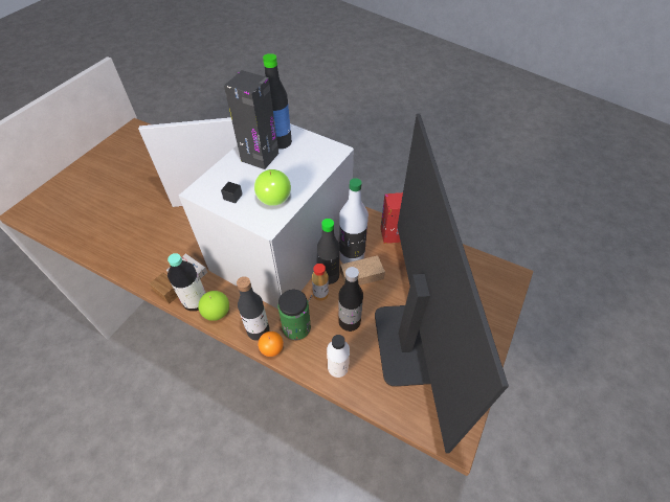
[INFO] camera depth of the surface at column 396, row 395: 103cm
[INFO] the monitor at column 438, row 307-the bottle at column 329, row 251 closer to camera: The monitor
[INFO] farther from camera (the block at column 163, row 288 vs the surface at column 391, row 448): The surface at column 391, row 448
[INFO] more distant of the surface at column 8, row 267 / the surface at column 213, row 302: The surface at column 8, row 267
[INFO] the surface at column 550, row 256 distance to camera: 236cm
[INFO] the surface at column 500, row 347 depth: 111cm
